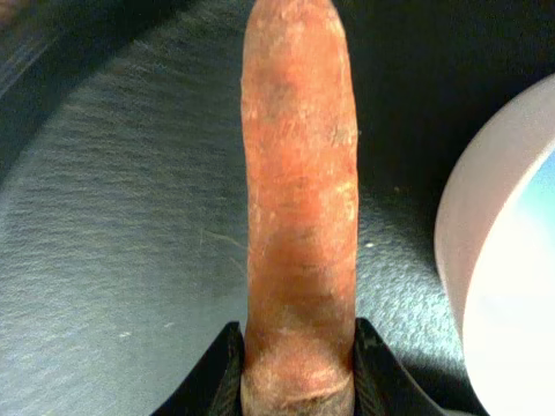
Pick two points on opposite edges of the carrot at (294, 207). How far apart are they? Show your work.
Real size ≈ 2.4 cm
Edge pixels: (249, 207), (357, 207)
Size in the image = 357 - 249 = 108 px
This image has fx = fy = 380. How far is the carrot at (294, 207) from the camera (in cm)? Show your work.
Distance = focal length * real size / size in the image = 380 * 2.4 / 108 = 8.4 cm
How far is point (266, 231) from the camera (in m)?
0.080
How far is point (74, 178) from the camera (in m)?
0.115
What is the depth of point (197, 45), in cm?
10.4
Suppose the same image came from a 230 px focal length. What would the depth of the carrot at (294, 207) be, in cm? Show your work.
Distance = focal length * real size / size in the image = 230 * 2.4 / 108 = 5.1 cm
